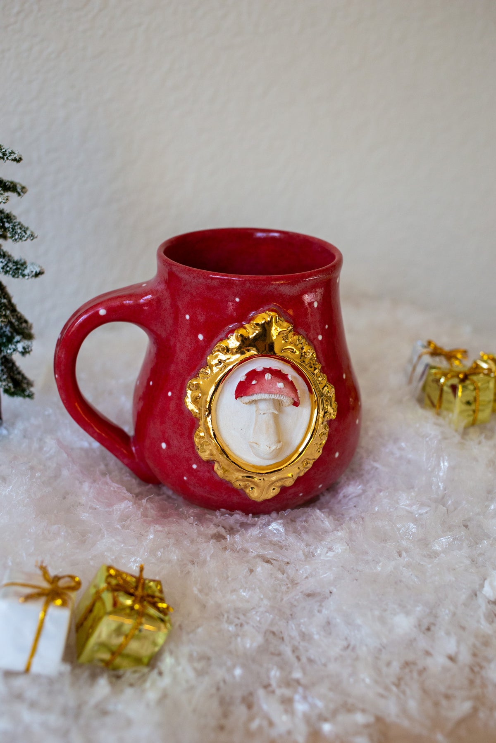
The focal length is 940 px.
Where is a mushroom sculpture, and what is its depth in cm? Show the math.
Location: (266, 405)
Endpoints: (266, 367), (266, 458)
Span in pixels = 458 - 367 = 91 px
Physical span ≈ 3.3 cm
Distance from the camera = focal length × physical span / span in pixels = 940 × 3.3 / 91 = 34.1 cm
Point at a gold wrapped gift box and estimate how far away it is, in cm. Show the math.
Location: (121, 620)
Endpoints: (100, 664), (142, 565)
Span in pixels = √((142 - 100)² + (664 - 565)²) = 108 px
Physical span ≈ 3.5 cm
Distance from the camera = focal length × physical span / span in pixels = 940 × 3.5 / 108 = 30.5 cm
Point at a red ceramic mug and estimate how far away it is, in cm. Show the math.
Location: (231, 369)
Endpoints: (209, 231), (251, 512)
Span in pixels = √((251 - 209)² + (512 - 231)²) = 284 px
Physical span ≈ 10.8 cm
Distance from the camera = focal length × physical span / span in pixels = 940 × 10.8 / 284 = 35.7 cm
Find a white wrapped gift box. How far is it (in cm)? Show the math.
Location: (423, 366)
Endpoints: (413, 393), (429, 348)
Span in pixels = √((429 - 413)² + (393 - 348)²) = 48 px
Physical span ≈ 2.3 cm
Distance from the camera = focal length × physical span / span in pixels = 940 × 2.3 / 48 = 45.0 cm
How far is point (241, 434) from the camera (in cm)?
34.7
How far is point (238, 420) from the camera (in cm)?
34.7
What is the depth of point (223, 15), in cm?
46.5
